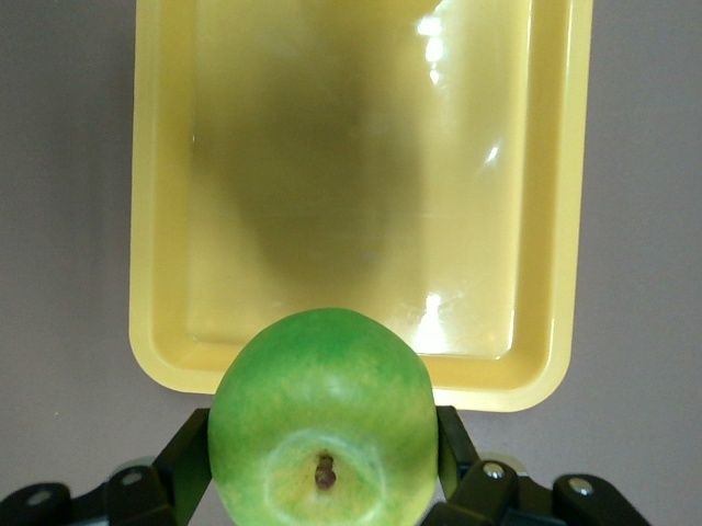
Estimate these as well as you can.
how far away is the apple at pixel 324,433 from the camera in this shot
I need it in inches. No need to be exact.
5 inches
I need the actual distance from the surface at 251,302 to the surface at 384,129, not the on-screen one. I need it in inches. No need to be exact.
6 inches
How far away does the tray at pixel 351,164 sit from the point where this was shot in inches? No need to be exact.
11 inches
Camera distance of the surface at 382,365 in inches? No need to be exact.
5 inches
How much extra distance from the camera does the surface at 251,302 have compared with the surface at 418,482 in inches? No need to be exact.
6 inches
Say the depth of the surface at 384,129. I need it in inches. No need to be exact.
11 inches
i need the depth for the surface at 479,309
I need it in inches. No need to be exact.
11 inches
